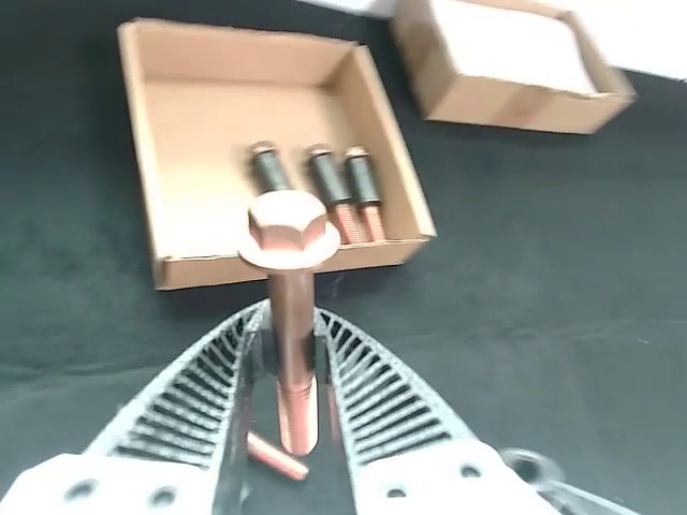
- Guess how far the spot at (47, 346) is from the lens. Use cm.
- About 20.9 centimeters.
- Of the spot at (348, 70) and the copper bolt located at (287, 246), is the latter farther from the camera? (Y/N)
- N
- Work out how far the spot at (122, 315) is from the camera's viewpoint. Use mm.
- 227 millimeters from the camera.
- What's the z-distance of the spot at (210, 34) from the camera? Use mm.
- It's about 278 millimeters away.
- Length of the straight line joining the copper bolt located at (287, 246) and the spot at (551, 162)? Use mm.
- Approximately 388 millimeters.
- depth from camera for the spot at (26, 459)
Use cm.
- The depth is 19.0 centimeters.
